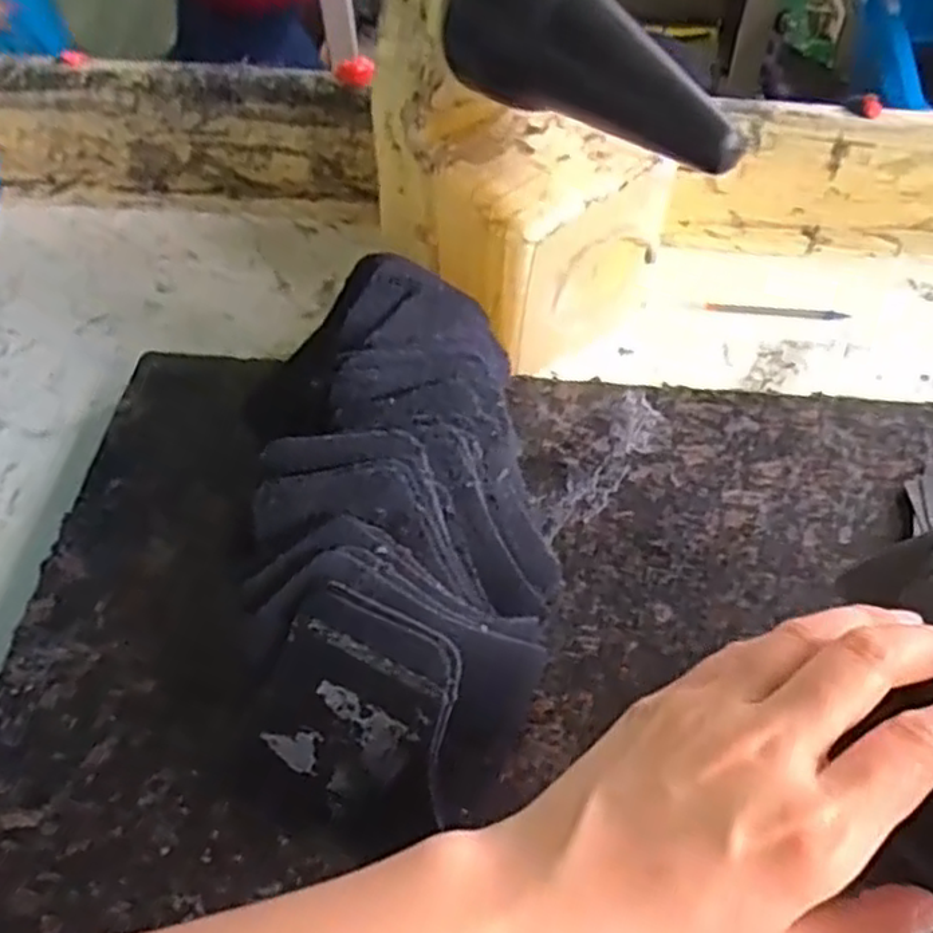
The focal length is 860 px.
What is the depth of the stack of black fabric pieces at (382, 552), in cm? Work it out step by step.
Edges: (416, 265), (374, 847)
Real size ≈ 23.1 cm
Size in the image = √((416 − 374)² + (847 − 265)²) = 584 px
Depth = focal length × real size / size in the image = 860 × 23.1 / 584 = 34.0 cm
